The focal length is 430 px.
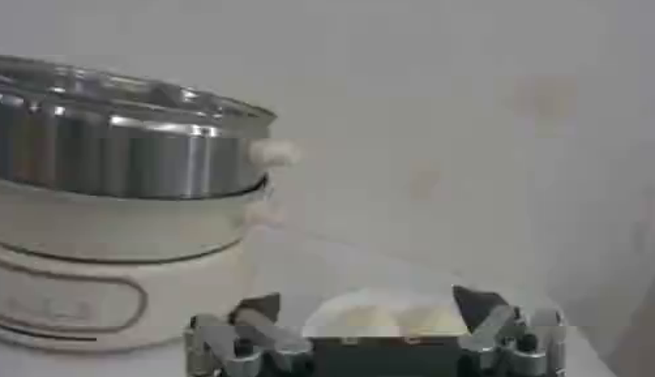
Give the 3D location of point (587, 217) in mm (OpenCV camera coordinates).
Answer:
(441, 48, 693)

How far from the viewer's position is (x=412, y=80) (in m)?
0.68

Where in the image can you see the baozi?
(373,313)

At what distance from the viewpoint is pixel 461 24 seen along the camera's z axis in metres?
0.66

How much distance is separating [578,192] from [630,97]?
0.17m

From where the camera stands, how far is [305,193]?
74.4 cm

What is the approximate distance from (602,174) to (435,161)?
277 mm

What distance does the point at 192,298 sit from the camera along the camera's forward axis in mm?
388

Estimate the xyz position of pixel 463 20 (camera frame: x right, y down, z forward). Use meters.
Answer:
(0.213, -0.262, 0.654)

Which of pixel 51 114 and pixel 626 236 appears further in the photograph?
pixel 626 236

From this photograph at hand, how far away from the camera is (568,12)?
638 mm

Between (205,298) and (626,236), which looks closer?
(205,298)

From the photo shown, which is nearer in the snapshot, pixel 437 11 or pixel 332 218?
pixel 437 11

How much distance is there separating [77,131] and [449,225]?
577 mm

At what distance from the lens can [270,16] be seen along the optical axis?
0.67 m

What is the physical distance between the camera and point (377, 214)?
737mm

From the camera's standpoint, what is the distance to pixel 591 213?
691 mm

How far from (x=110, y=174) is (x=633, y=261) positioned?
798mm
